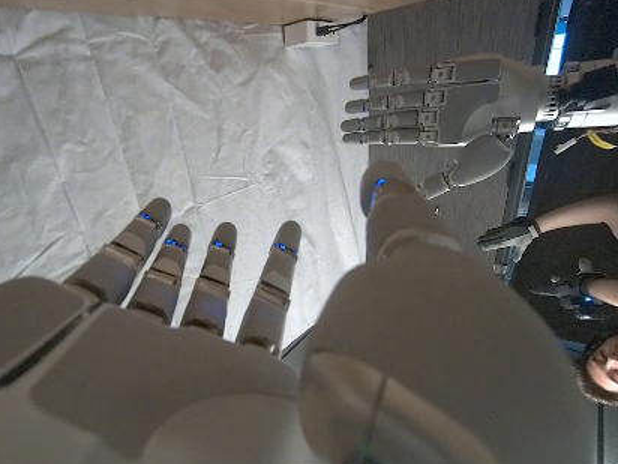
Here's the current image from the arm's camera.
**farther from camera: the open palm at <464, 107> or pixel <123, 104>? Return JSON.**
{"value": "pixel <123, 104>"}

**What distance separates the open palm at <464, 107> from pixel <287, 81> in centimeters? Return JSON.**
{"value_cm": 55.9}

**Depth of pixel <267, 89> minus depth of pixel <29, 17> in centimeters? Return JSON.**
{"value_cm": 39.5}

**I want to know how far pixel <207, 36> is from the camera. (Unit: centimeters) Return JSON.**
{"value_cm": 66.0}

**What's the range from the camera to pixel <56, 50> in centimeters? Return JSON.**
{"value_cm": 44.6}

